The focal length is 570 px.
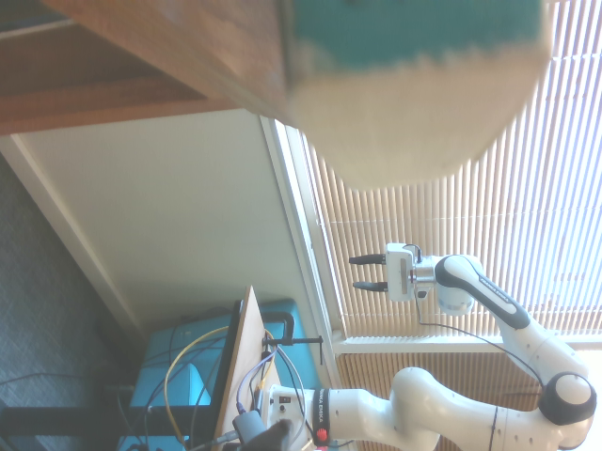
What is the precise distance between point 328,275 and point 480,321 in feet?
1.976

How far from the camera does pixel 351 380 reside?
2.469 meters

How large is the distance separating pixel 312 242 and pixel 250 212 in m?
0.244

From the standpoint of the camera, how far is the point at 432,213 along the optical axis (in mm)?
1797

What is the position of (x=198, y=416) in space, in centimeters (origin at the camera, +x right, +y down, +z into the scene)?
(-25.0, 47.5, 138.4)

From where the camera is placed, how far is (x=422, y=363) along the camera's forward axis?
7.732ft

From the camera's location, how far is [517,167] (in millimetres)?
1632

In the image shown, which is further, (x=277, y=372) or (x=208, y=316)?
(x=208, y=316)

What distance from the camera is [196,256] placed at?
199.2 cm

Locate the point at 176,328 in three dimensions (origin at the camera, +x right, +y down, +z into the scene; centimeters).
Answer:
(-46.1, 39.6, 208.5)

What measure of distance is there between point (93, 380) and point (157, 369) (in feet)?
0.937

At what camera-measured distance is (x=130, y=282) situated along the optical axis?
2.095 m

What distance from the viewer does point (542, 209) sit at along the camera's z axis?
1.726 meters

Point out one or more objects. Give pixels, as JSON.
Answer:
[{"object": "book", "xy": [413, 93]}]

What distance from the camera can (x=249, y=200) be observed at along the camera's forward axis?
71.37 inches

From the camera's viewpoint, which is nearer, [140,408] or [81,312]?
[140,408]

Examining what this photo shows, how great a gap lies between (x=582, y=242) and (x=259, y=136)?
1.067 meters
